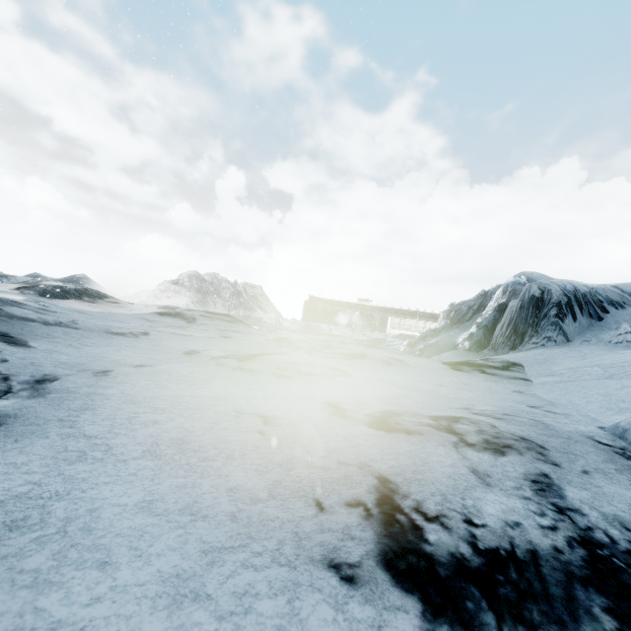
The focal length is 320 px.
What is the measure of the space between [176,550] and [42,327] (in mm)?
4681

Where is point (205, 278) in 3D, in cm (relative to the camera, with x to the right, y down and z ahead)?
(-1444, -486, 4144)

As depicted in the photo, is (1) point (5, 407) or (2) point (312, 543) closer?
(2) point (312, 543)

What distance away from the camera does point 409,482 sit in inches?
57.0

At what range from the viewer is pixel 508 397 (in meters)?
4.30

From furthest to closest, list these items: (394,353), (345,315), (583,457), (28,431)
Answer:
(345,315) → (394,353) → (583,457) → (28,431)

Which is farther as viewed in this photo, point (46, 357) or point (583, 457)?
point (46, 357)

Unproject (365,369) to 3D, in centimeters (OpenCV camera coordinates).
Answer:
(83, 89, 525)

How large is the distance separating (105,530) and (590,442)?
3112 mm

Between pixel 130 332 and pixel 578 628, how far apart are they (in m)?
6.23

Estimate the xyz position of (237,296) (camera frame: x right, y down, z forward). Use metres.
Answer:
(-10.08, -2.47, 40.56)

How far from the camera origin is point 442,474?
154 centimetres

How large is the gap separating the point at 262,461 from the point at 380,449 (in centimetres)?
67

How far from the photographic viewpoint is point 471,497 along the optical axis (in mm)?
1382

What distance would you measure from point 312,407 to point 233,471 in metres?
1.08

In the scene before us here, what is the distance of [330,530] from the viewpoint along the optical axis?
111 cm

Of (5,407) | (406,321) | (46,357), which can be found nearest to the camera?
(5,407)

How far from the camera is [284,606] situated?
82 cm

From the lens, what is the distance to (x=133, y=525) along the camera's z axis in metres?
1.04

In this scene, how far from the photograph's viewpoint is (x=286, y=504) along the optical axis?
125cm

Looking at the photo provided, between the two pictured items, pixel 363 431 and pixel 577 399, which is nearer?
pixel 363 431

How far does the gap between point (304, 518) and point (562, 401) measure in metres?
4.44

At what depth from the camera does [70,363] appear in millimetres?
2850
